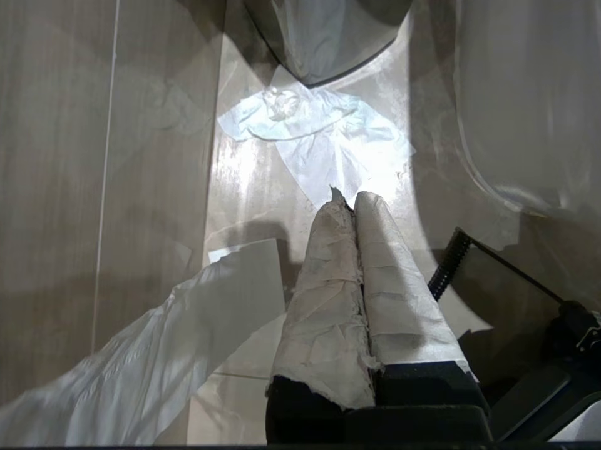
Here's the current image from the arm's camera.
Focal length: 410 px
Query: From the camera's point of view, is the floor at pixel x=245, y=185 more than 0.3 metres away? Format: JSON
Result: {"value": true}
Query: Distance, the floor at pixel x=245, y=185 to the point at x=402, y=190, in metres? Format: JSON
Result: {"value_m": 0.235}
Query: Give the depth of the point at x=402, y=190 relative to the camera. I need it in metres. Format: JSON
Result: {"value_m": 0.612}
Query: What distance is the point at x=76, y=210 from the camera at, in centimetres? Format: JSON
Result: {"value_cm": 30.6}
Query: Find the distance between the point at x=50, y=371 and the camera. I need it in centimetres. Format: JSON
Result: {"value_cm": 30.4}
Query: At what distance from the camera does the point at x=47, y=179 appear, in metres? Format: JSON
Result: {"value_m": 0.268}
